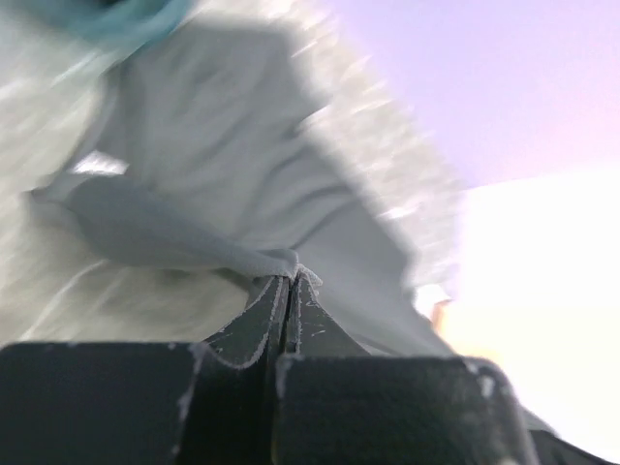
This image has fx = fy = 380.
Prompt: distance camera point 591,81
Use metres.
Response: Approximately 0.597 m.

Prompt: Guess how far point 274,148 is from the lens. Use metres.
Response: Approximately 0.487 m.

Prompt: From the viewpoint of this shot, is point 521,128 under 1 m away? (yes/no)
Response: Yes.

